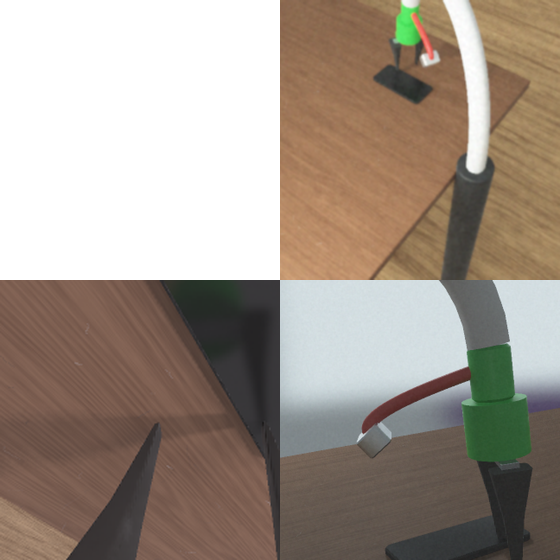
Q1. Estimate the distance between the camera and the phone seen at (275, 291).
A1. 11.1 centimetres

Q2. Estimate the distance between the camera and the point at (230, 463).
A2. 20.1 centimetres

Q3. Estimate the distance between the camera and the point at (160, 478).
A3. 22.3 centimetres

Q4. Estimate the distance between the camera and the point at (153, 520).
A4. 26.3 centimetres

